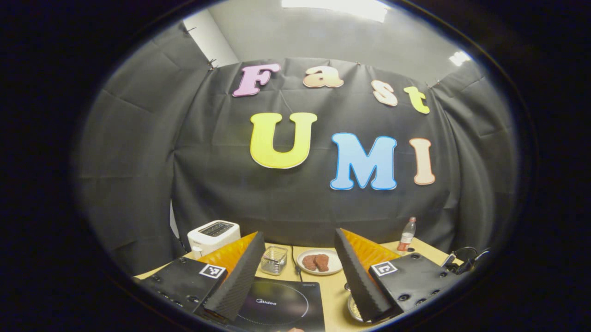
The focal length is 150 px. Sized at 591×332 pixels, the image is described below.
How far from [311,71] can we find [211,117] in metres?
0.776

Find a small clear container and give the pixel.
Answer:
(274, 260)

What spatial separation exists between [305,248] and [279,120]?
2.600ft

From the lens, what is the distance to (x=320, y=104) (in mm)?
785

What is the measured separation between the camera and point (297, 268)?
1.459ft

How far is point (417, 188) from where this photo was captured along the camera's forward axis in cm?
67.1

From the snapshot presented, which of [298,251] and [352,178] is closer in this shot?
[298,251]

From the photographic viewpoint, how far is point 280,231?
27.65 inches

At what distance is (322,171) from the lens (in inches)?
28.90

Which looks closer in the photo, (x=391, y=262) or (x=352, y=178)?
(x=391, y=262)

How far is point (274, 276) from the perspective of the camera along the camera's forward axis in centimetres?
40.5

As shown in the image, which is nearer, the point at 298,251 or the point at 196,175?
the point at 298,251

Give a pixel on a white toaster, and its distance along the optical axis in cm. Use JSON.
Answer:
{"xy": [213, 234], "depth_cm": 41.1}

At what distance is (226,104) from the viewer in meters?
0.820

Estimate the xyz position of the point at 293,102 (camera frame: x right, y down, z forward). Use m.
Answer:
(-0.011, -0.443, 0.795)

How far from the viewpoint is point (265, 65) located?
904 mm

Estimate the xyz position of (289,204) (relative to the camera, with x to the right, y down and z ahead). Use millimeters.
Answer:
(-28, 206, 720)

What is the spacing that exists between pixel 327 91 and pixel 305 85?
0.152 meters

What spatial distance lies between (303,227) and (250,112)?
0.789 meters
